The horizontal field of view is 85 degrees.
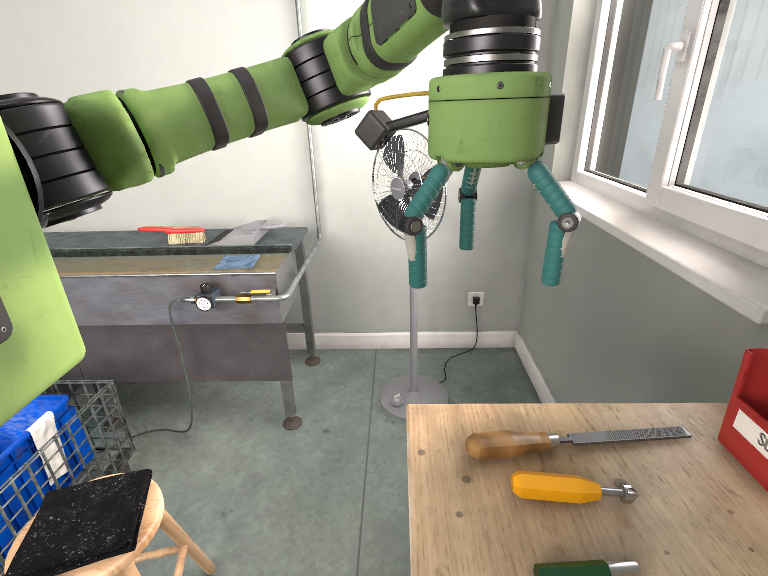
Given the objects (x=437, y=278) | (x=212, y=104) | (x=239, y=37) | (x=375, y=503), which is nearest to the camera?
(x=212, y=104)

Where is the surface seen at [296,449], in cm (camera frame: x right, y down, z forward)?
(-35.6, 65.8, 171.0)

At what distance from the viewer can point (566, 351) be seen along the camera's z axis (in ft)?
5.47

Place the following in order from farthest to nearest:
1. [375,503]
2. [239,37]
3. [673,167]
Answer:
[239,37] → [375,503] → [673,167]

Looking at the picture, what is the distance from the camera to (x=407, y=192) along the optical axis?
5.081 feet

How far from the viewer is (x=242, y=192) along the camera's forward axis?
207.3cm

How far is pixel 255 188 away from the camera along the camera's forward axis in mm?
2063

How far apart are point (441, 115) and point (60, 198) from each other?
320 mm

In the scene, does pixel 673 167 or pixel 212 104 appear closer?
pixel 212 104

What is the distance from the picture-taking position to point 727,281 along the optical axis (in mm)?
800

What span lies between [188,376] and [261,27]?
1499 mm

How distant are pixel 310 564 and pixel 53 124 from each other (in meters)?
1.35

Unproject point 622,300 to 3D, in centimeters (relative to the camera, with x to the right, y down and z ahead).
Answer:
(70.6, 3.7, 124.3)

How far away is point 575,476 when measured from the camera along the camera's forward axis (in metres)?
0.43

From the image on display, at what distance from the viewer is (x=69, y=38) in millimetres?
1825

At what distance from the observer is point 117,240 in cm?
190.7

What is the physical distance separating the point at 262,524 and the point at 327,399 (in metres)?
0.66

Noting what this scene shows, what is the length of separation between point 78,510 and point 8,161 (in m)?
0.97

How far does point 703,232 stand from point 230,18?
190.4 centimetres

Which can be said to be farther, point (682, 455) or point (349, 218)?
point (349, 218)

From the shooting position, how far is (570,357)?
1.63m

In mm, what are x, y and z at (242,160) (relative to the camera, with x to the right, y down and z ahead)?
(-678, -611, 2011)

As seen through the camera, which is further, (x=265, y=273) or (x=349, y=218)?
(x=349, y=218)
